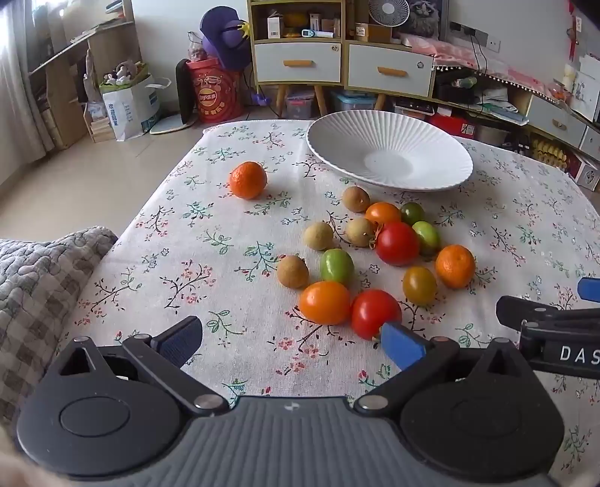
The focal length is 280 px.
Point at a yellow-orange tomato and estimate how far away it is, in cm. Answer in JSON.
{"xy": [326, 301], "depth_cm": 19.2}
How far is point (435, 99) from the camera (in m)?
0.963
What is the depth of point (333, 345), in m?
0.193
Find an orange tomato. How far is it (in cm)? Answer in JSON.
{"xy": [382, 212], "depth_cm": 24.8}
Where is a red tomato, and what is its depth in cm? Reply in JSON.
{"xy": [374, 306], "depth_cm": 17.9}
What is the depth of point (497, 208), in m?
0.288
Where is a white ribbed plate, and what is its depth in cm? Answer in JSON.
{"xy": [388, 149], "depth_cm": 35.3}
